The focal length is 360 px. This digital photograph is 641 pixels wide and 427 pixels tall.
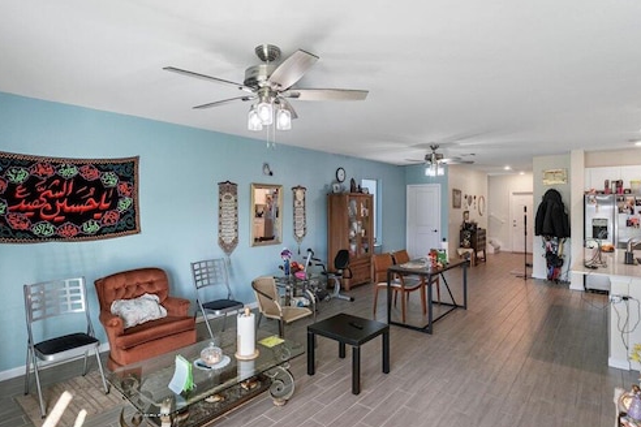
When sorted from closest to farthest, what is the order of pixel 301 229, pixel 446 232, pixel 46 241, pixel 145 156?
pixel 46 241 < pixel 145 156 < pixel 301 229 < pixel 446 232

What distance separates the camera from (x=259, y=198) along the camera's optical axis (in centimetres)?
529

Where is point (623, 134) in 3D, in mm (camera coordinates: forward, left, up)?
(4992, -4030, 1060)

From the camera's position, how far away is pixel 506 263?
9.12 metres

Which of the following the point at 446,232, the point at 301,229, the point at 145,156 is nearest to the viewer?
the point at 145,156

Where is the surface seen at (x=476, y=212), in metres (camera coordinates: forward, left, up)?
(10.09, -4.23, 0.03)

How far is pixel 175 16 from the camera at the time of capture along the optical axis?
1819 mm

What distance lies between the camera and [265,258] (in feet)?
17.7

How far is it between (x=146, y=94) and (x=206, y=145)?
1.47m

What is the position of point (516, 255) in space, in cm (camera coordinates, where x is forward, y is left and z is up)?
(1041, -545, -117)

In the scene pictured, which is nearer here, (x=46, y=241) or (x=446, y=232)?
(x=46, y=241)

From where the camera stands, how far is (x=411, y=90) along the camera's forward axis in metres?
3.07

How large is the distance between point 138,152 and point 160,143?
29 cm

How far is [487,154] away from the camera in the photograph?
6767 millimetres

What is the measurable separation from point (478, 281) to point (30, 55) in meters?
7.29

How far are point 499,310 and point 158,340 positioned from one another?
445 cm

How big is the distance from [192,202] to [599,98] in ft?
14.2

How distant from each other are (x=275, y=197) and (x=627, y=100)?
4152mm

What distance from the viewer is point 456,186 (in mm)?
8753

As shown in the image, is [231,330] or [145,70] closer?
[145,70]

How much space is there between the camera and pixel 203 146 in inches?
178

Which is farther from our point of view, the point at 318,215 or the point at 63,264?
the point at 318,215

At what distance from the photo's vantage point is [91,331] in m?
3.23
